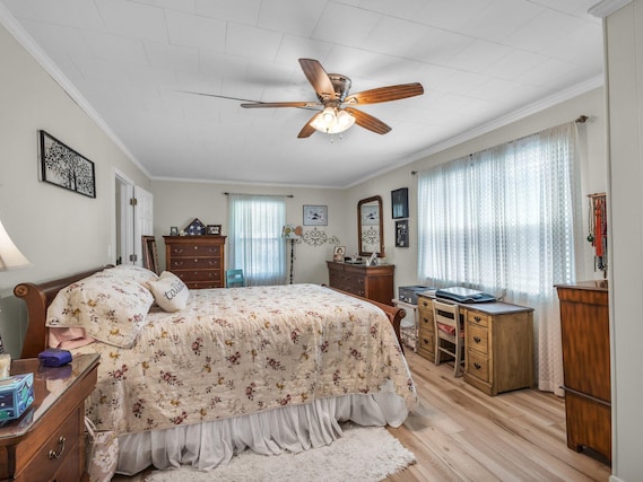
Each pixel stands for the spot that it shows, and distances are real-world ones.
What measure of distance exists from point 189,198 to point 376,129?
168 inches

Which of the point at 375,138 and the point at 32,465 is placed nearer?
the point at 32,465

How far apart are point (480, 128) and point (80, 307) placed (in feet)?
12.1

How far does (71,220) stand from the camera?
2422 millimetres

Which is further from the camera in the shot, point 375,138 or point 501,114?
point 375,138

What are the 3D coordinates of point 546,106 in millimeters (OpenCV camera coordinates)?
(1922, -1150, 2759)

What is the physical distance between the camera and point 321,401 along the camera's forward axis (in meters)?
2.25

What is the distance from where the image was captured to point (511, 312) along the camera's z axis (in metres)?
2.77

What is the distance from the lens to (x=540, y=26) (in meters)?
1.79

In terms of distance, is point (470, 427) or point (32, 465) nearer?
point (32, 465)

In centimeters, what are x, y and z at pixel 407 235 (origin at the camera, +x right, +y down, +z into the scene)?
(124, -8, 468)

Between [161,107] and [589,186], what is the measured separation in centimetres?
354

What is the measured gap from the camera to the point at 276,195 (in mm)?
6243

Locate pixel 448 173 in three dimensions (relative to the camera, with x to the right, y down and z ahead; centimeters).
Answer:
(151, -81, 385)

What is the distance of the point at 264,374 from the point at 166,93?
7.23 feet

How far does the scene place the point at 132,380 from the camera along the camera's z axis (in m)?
1.84

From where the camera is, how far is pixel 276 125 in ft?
10.5

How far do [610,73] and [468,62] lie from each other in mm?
781

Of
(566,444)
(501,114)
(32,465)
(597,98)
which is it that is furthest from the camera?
(501,114)

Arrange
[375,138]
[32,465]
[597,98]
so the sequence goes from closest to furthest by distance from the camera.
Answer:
[32,465]
[597,98]
[375,138]

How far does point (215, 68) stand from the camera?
2152mm

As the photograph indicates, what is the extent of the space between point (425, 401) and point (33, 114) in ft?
11.0

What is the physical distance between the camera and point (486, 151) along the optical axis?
131 inches
